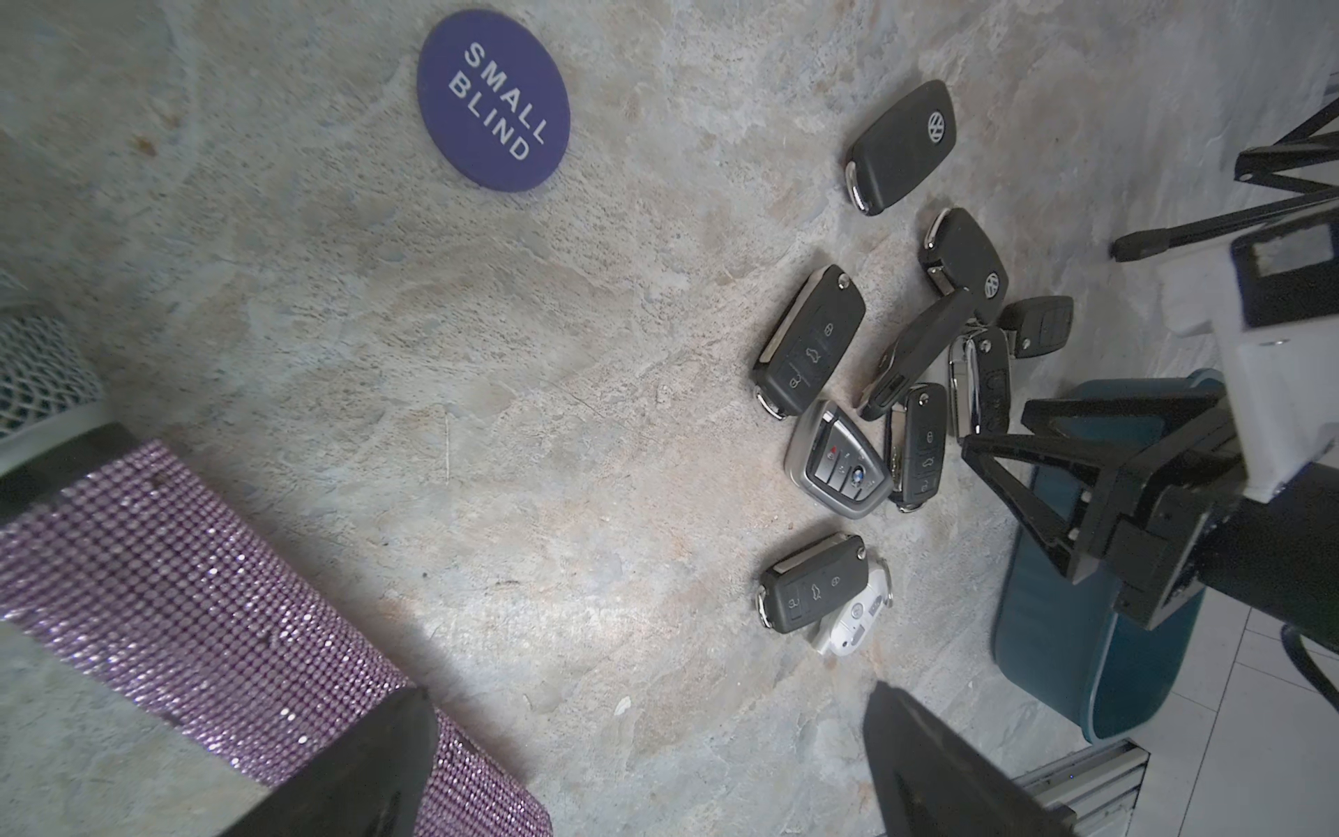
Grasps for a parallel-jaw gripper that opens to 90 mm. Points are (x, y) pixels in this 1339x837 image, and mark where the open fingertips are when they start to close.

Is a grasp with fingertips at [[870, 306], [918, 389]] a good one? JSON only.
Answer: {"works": true}

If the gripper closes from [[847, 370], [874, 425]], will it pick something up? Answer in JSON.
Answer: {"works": true}

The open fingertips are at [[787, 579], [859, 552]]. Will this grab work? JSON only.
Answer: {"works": false, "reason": "finger_hits_object"}

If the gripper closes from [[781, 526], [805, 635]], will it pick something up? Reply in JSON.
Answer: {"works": true}

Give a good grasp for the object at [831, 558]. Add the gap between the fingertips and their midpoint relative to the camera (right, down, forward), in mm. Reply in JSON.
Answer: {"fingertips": [[792, 525], [804, 631]], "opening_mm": 60, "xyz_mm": [76, 70, 244]}

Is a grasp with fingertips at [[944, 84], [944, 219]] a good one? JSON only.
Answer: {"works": false, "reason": "slips"}

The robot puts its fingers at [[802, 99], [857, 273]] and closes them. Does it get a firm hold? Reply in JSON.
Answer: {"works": false, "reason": "slips"}

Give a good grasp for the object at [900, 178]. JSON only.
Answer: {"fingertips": [[870, 89], [905, 213]]}

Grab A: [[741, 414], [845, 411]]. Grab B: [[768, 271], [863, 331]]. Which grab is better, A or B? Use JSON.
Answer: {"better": "B", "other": "slips"}

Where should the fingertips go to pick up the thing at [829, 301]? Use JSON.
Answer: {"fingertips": [[764, 432], [826, 252]]}

